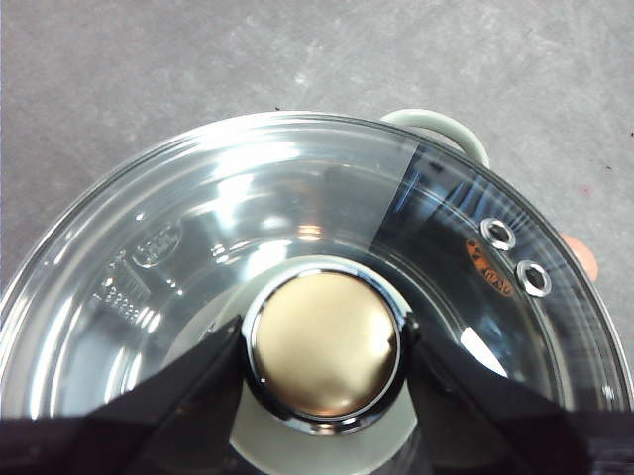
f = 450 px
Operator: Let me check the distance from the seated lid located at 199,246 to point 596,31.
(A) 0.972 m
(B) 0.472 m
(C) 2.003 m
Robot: B
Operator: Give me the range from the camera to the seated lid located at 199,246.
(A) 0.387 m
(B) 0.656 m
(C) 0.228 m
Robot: C
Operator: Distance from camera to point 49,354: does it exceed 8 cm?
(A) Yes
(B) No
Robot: A
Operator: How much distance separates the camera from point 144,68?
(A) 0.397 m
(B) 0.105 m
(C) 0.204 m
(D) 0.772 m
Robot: A
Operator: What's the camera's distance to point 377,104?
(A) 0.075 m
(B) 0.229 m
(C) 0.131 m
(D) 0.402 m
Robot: D
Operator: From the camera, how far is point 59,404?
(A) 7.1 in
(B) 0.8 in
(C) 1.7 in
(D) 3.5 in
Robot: A
